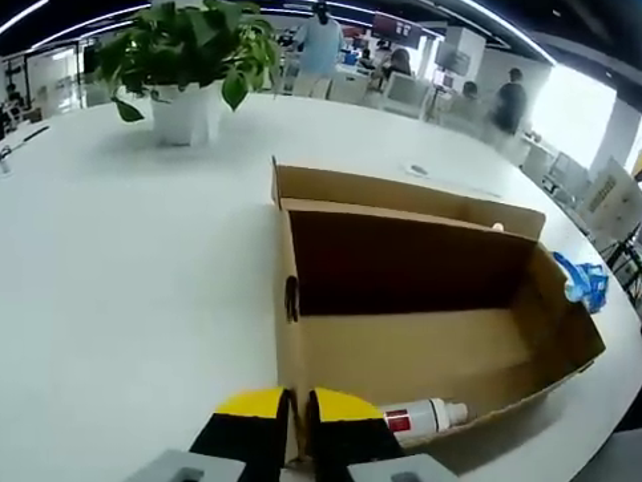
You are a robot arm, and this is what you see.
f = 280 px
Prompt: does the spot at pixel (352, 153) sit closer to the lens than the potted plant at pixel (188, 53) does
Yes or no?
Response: no

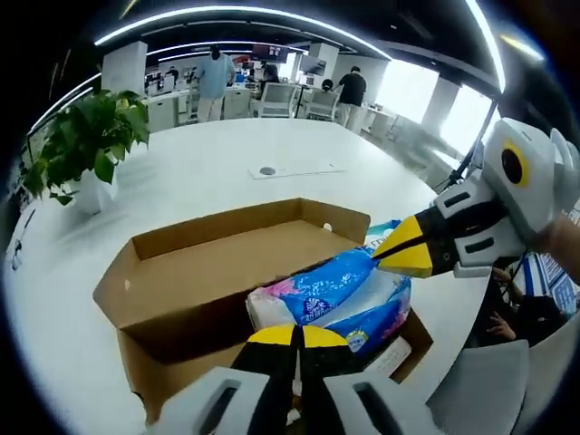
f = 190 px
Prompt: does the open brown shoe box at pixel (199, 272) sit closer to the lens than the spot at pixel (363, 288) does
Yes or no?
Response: no

